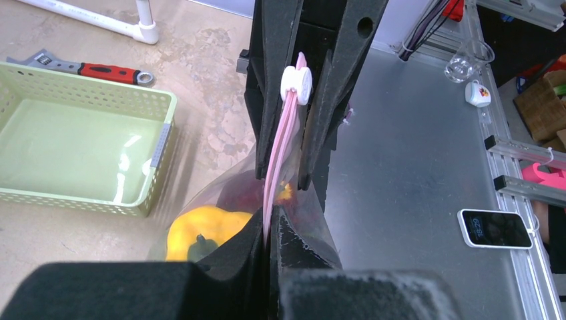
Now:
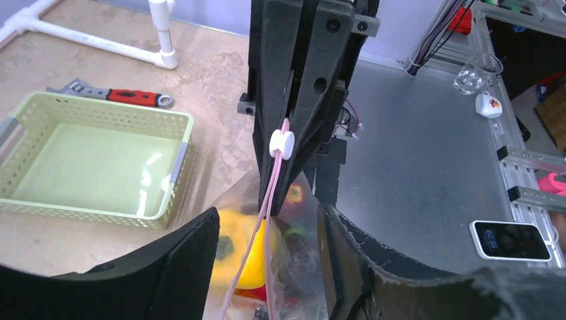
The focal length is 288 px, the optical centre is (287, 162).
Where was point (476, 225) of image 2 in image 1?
[464, 213]
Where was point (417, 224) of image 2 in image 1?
[406, 212]
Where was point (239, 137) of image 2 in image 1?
[226, 120]
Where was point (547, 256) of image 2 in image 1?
[529, 244]
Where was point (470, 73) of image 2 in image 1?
[461, 61]
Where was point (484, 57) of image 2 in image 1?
[475, 45]
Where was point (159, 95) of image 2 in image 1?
[138, 72]
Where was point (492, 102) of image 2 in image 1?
[482, 91]
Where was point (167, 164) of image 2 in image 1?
[147, 147]
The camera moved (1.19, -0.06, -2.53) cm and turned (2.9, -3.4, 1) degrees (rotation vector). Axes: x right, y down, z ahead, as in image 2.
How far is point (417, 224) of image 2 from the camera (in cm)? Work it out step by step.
In image 1: (406, 212)
Lens distortion: small
Without the rotation = (406, 212) rotated by (-2.9, 3.4, -1) degrees = (429, 226)
Disparity in x = 429 - 417 = 12 px
Pixels from centre = 429 - 287 = 142 px
Depth = (focal length * move right - pixels from centre * move ahead) / disparity = (288 * 1.19 - 142 * (-2.53)) / 12 = (342.72 - (-359.26)) / 12 = 701.98 / 12 = 58.5 cm
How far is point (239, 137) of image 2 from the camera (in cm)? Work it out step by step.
In image 1: (226, 120)
Lens distortion: small
Without the rotation = (226, 120) rotated by (-2.9, 3.4, -1) degrees = (243, 136)
Disparity in x = 243 - 239 = 4 px, too small to triangulate
Estimated depth ≈ 62.3 cm
